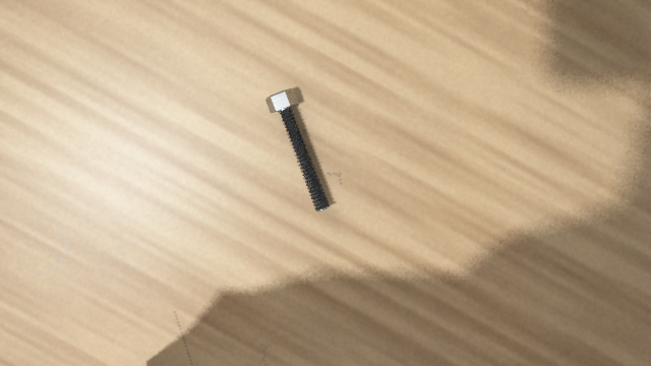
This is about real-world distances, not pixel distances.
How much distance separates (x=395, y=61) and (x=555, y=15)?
0.128 feet

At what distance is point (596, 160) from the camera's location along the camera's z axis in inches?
5.75

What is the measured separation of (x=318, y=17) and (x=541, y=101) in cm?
5.7

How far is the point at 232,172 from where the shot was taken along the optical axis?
0.492ft

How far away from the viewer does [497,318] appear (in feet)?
0.500

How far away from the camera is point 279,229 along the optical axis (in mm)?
151

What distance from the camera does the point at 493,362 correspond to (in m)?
0.154

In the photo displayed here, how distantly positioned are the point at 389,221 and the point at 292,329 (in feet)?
0.123

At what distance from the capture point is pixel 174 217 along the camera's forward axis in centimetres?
15.2

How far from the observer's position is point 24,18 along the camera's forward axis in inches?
5.78

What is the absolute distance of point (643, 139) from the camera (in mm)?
145

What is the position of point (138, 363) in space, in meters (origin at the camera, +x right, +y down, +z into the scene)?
(-0.049, 0.047, 0.158)

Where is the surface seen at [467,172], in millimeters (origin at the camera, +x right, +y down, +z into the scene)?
(35, -3, 148)

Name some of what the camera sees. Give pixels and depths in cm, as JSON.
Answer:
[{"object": "bolt", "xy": [309, 174], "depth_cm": 14.5}]
